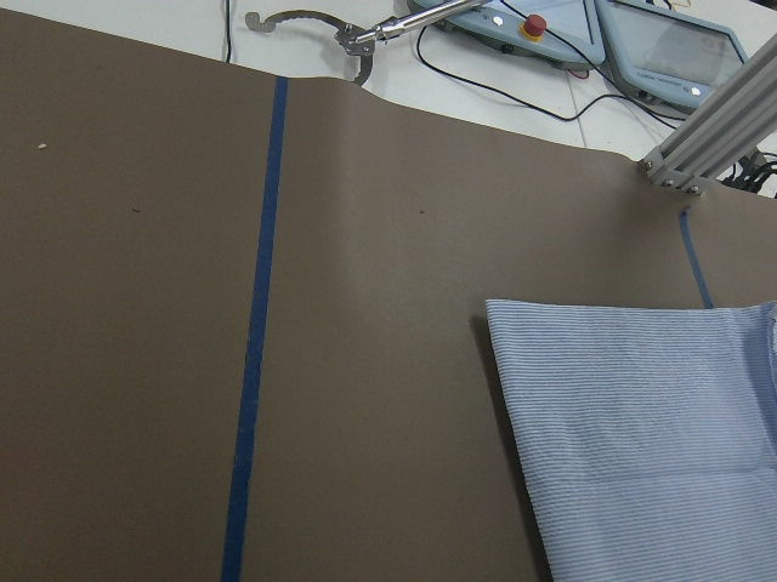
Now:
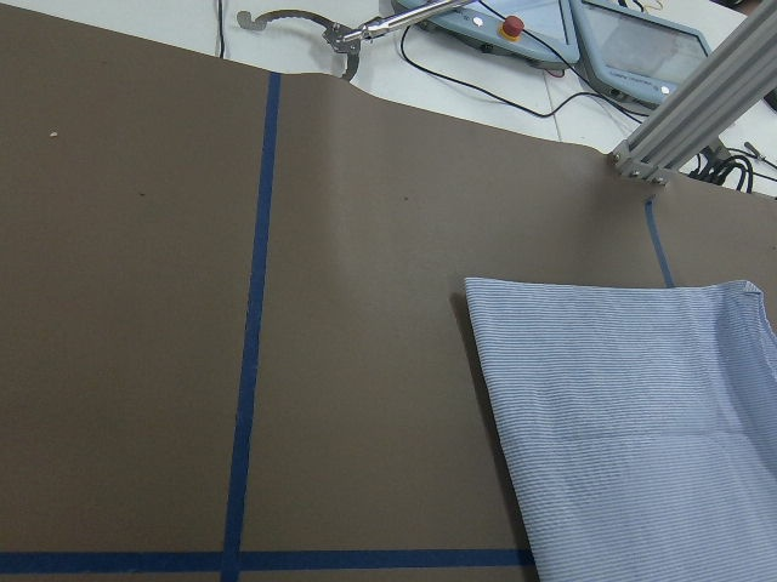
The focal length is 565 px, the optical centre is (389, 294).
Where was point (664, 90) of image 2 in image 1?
[695, 91]
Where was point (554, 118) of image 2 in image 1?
[578, 121]
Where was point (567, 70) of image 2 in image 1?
[592, 71]
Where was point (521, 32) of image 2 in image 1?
[543, 31]
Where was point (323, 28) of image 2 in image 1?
[335, 29]
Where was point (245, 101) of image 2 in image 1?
[250, 108]
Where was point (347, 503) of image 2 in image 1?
[356, 557]
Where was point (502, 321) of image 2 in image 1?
[526, 348]
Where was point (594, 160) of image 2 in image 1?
[623, 168]
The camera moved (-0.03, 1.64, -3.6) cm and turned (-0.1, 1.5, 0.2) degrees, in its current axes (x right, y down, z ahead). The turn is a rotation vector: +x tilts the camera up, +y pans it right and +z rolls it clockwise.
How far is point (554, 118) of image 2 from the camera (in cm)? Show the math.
Match in image 1: (578, 121)
Lens distortion: small
Corrected for the turn = (578, 121) rotated by (0.1, -1.5, -0.2) degrees = (561, 121)
Disparity in x = 561 − 554 = 7 px, too small to triangulate
Depth ≈ 80.7 cm
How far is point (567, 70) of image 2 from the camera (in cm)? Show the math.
Match in image 1: (592, 71)
Lens distortion: small
Corrected for the turn = (592, 71) rotated by (0.1, -1.5, -0.2) degrees = (575, 71)
Disparity in x = 575 − 567 = 8 px, too small to triangulate
Depth ≈ 87.8 cm
